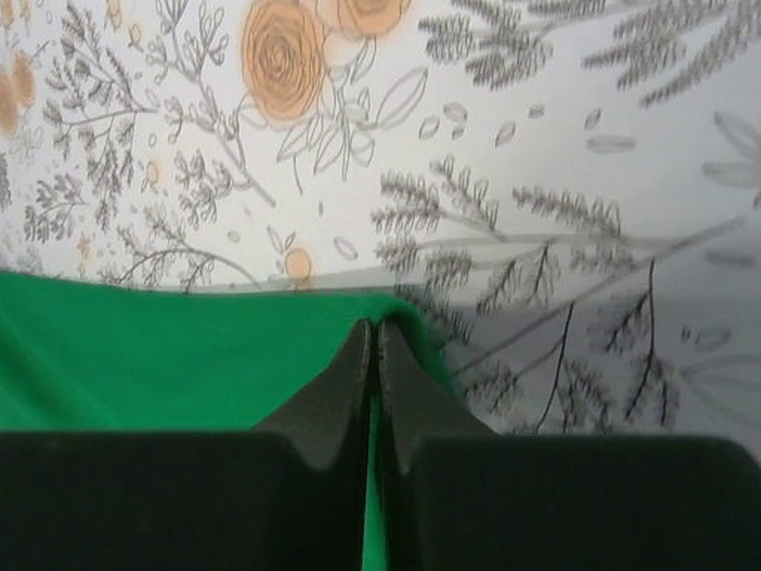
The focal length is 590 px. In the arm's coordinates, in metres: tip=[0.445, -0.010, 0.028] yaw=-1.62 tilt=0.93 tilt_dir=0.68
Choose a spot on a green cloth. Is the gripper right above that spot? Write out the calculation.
Green cloth: at (51, 354)
Where the gripper would land: (414, 316)
Offset right in the image ~ -0.286 m
Offset up in the image ~ -0.091 m
Image right, in the arm's axes = (cos(yaw), sin(yaw)) = (cos(-1.62), sin(-1.62)) = (-0.049, -0.999)
Image up, in the arm's axes = (-sin(yaw), cos(yaw)) = (0.999, -0.049)
Move = offset right * image right + offset up * image up = -0.286 * (-0.049, -0.999) + (-0.091) * (0.999, -0.049) = (-0.077, 0.290) m
Goal = tip + move = (0.445, -0.010) + (-0.077, 0.290) = (0.368, 0.280) m
Length of the move = sqrt((-0.077)**2 + 0.290**2) = 0.300 m
Lined up (within 0.02 m)? 0.300 >= 0.02, so no
